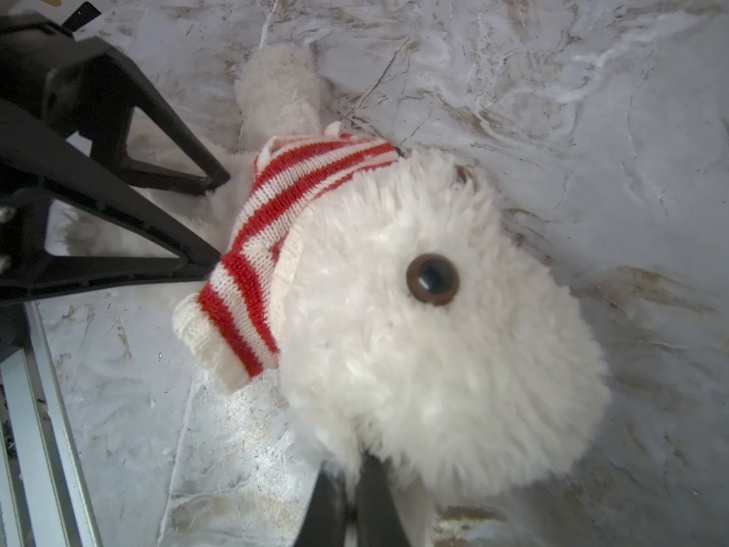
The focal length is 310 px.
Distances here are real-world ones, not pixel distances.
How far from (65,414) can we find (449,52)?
1.416 feet

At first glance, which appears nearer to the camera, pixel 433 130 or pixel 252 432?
pixel 252 432

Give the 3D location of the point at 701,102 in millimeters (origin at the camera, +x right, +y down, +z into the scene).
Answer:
(260, -123, 249)

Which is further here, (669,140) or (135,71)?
(669,140)

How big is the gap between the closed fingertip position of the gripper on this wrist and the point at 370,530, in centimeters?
3.5

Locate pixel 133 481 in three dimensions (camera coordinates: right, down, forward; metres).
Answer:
(-0.159, 0.134, 0.206)

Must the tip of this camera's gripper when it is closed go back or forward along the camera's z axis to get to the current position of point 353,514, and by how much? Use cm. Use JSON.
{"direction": "back", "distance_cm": 2.4}

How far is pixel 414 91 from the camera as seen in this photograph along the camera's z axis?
28.2 centimetres

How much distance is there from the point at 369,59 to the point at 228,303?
0.280 meters

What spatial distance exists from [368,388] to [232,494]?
17.7 cm

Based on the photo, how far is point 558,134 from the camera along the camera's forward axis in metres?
0.253

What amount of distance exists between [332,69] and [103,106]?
0.689 ft

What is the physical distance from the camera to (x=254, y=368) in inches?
5.39

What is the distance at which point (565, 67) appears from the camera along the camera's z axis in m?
0.273

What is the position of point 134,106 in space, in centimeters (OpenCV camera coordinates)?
(-12.2, -8.3, 15.6)

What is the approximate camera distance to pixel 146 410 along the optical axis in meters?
0.219

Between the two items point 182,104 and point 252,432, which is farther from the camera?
point 182,104

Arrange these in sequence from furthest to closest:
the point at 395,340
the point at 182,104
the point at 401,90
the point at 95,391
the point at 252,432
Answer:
the point at 182,104 → the point at 401,90 → the point at 95,391 → the point at 252,432 → the point at 395,340

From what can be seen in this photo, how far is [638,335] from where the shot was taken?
0.203 m

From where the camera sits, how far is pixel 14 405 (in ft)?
0.758

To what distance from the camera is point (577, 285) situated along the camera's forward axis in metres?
0.216

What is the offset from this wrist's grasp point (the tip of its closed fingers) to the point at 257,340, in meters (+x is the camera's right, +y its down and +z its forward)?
(-0.040, -0.023, 0.034)

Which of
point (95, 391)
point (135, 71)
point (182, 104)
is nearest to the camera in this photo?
point (135, 71)

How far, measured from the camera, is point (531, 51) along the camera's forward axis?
11.10 inches

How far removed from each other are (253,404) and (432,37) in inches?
13.57

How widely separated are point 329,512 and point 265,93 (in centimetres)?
27.4

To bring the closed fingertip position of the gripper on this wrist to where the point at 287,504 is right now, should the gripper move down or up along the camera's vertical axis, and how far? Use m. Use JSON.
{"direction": "down", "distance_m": 0.087}
